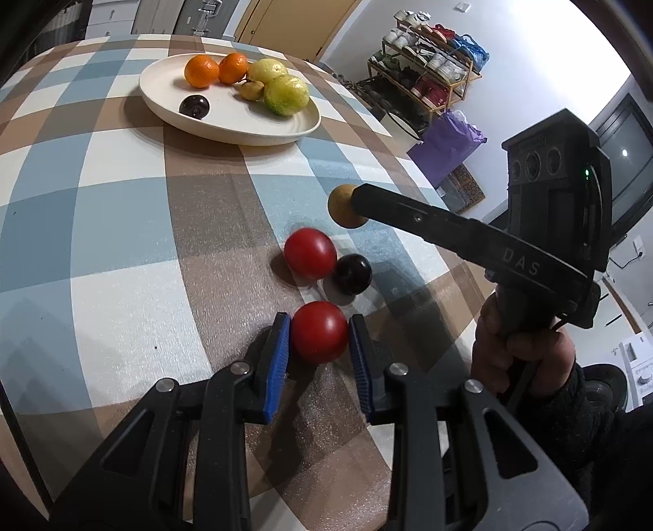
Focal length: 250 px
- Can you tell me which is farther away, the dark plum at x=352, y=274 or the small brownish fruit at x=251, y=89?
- The small brownish fruit
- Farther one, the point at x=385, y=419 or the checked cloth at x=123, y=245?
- The checked cloth at x=123, y=245
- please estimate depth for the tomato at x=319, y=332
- 4.9in
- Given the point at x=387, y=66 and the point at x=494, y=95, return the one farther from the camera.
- The point at x=387, y=66
